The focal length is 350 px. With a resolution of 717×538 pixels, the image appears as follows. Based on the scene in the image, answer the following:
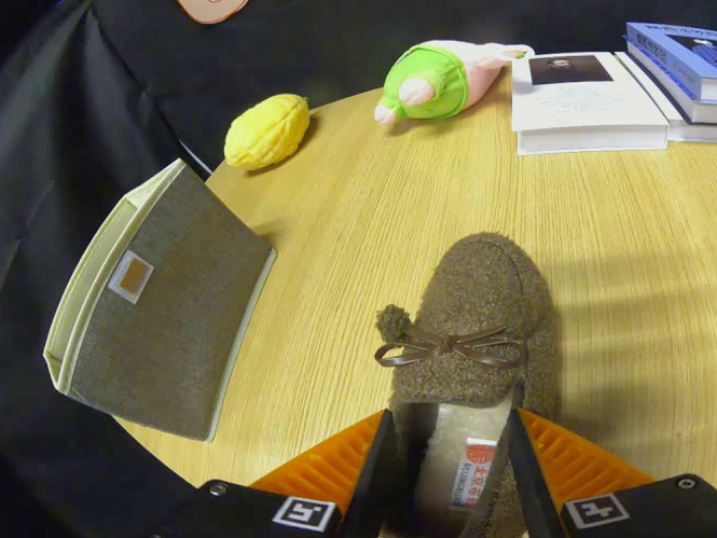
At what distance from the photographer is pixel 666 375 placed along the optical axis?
0.153m

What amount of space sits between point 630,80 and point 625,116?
0.116 meters

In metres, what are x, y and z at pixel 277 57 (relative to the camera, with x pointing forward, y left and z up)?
(0.731, 0.248, 0.597)

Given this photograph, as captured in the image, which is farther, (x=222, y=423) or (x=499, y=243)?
(x=222, y=423)

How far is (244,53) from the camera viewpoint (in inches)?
28.94

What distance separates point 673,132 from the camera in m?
0.228

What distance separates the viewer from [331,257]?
0.379 metres

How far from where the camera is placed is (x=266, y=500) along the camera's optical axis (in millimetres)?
72

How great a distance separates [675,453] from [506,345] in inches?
5.86

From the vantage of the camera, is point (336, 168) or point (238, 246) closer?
point (238, 246)

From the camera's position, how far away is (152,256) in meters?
0.285

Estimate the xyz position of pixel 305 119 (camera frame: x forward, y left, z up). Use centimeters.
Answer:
(60.6, 11.5, 31.5)

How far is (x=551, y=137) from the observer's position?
296mm

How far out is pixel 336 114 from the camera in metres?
0.659

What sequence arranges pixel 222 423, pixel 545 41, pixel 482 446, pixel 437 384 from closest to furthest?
pixel 482 446
pixel 437 384
pixel 222 423
pixel 545 41

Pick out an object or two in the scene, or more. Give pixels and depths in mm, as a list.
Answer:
- grey fabric storage box [169, 321]: 296 mm
- yellow lemon-shaped toy [267, 130]: 558 mm
- white book [588, 100]: 287 mm
- fuzzy brown slipper [477, 301]: 182 mm

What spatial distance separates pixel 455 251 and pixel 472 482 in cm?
15.8

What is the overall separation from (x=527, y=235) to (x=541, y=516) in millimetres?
260
